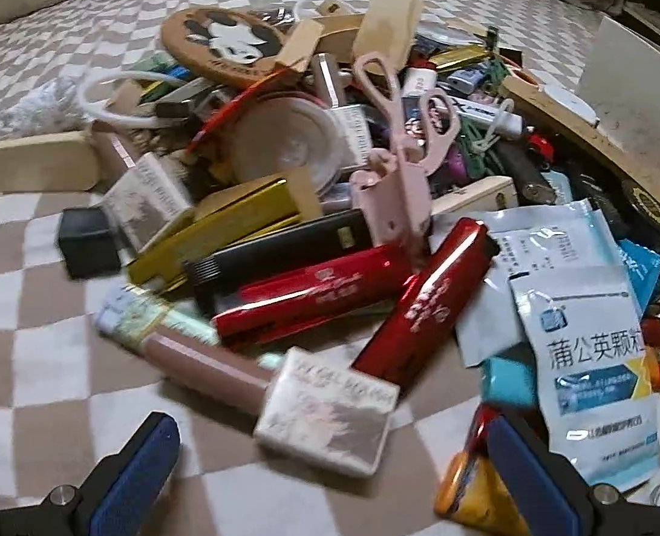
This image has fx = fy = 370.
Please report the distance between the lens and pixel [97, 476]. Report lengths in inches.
2.6 inches
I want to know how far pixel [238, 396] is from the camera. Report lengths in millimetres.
110 millimetres
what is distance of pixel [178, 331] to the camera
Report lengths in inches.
4.7 inches
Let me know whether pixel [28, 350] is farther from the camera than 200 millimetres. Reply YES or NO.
NO
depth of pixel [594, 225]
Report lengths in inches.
6.1 inches
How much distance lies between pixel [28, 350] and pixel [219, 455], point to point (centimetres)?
9.9 centimetres
